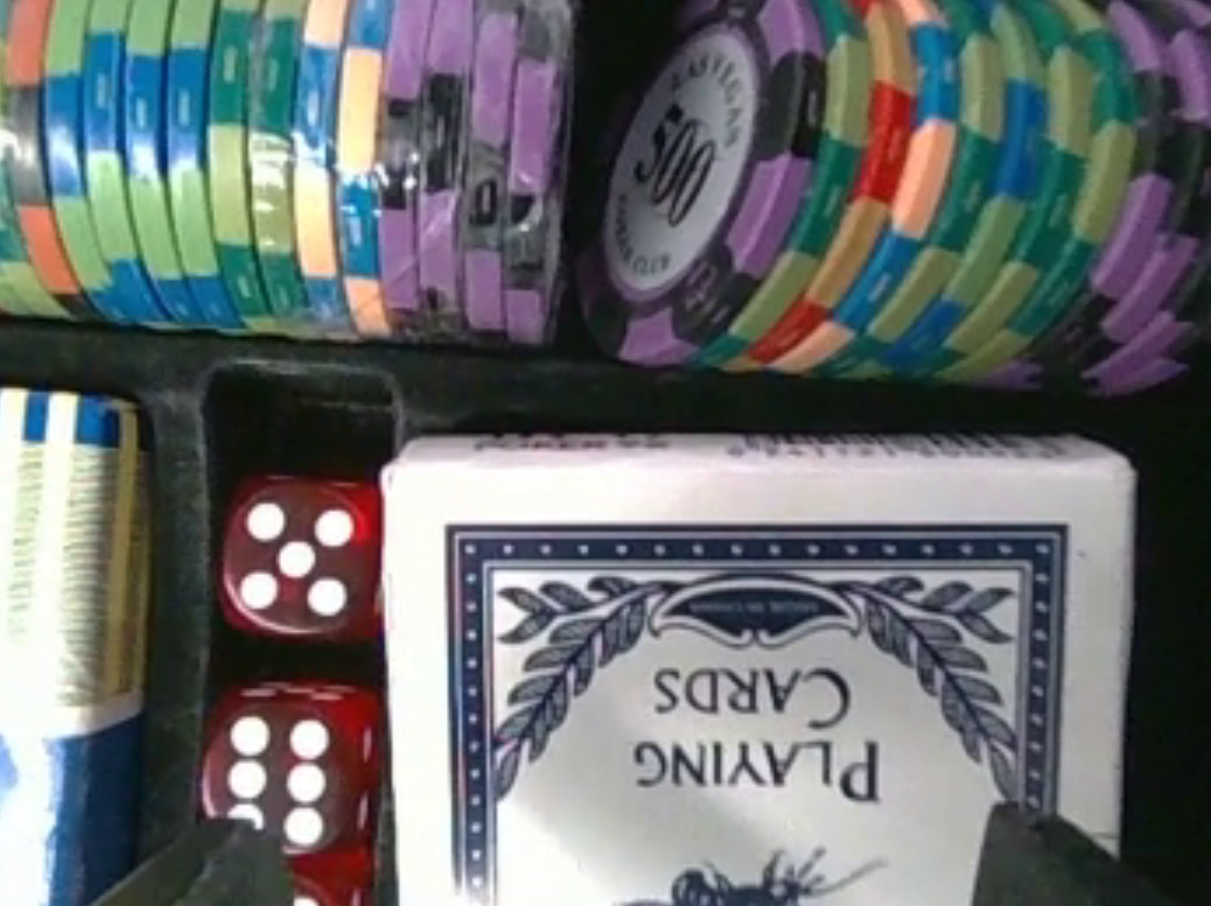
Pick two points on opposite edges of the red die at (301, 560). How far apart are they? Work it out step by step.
True size ≈ 1.5 cm
Endpoints: (301, 480), (301, 634)
Size in the image = 634 − 480 = 154 px
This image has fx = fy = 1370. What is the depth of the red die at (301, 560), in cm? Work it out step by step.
Distance = focal length × true size / size in the image = 1370 × 1.5 / 154 = 13.3 cm
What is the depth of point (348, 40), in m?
0.12
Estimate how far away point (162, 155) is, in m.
0.12
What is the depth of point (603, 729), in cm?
12.3
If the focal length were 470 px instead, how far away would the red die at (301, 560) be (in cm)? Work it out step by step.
Distance = focal length × true size / size in the image = 470 × 1.5 / 154 = 4.6 cm
